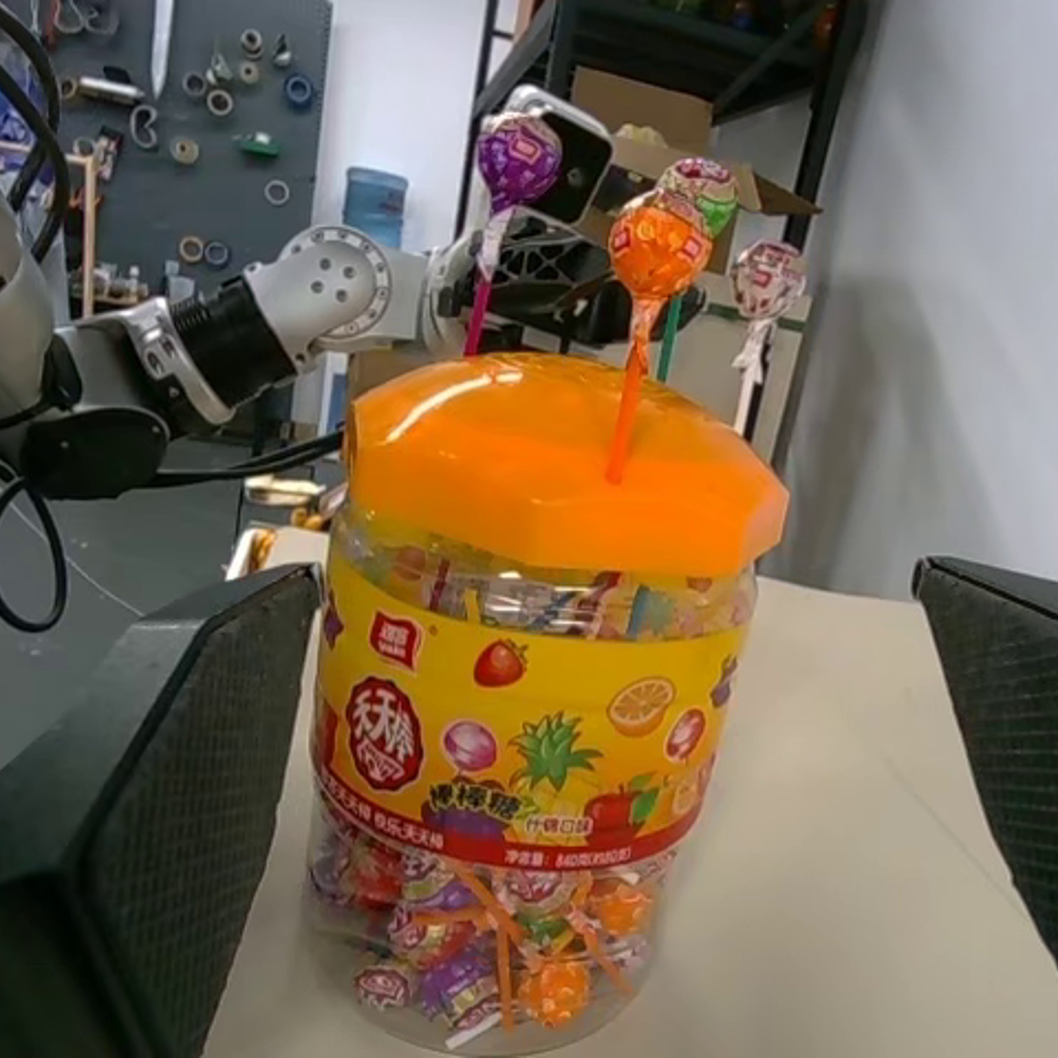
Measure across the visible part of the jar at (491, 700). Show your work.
Physical span ≈ 12.3 cm
Edge pixels: (321, 653), (712, 761)
Span in the image = √((712 − 321)² + (761 − 653)²) = 406 px
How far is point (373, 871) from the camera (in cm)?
25.9
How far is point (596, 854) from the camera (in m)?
0.25
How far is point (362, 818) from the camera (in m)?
0.25
